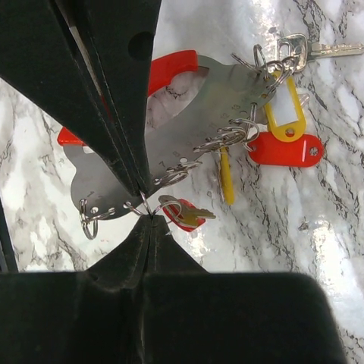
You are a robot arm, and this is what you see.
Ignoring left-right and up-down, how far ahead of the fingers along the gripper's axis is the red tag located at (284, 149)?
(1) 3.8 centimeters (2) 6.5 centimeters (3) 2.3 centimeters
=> (2) 6.5 centimeters
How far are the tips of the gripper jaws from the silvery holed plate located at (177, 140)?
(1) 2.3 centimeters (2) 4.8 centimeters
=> (2) 4.8 centimeters
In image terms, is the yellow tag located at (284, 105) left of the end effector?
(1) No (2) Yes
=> (1) No
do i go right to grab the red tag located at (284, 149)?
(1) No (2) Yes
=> (2) Yes
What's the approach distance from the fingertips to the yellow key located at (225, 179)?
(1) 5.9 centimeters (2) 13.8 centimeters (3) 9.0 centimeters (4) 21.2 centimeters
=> (1) 5.9 centimeters
